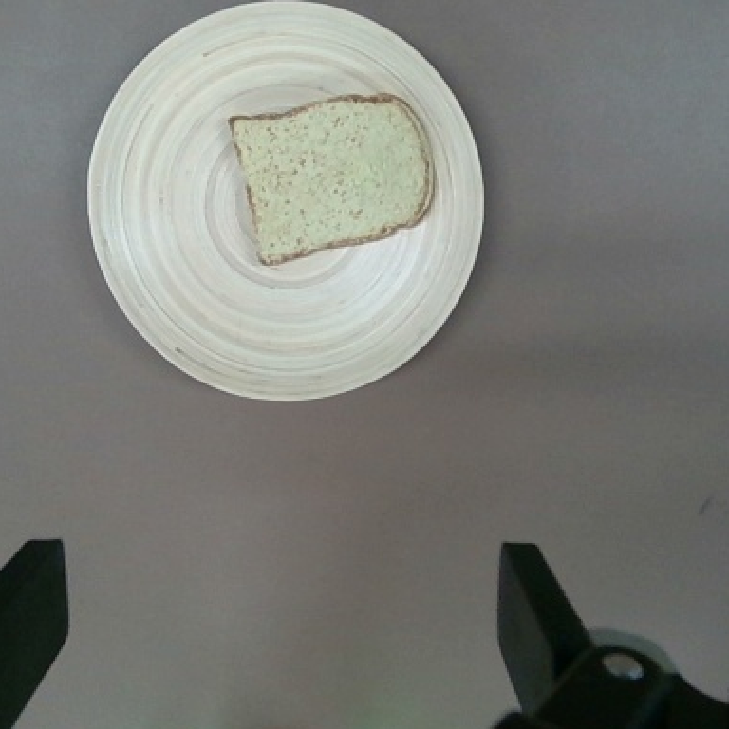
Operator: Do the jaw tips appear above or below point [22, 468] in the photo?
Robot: below
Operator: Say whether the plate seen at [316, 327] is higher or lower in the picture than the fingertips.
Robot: higher
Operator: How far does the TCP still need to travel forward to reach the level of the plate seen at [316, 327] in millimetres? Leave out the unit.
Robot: 439
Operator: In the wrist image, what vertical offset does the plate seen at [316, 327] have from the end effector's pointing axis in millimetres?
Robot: 8 up
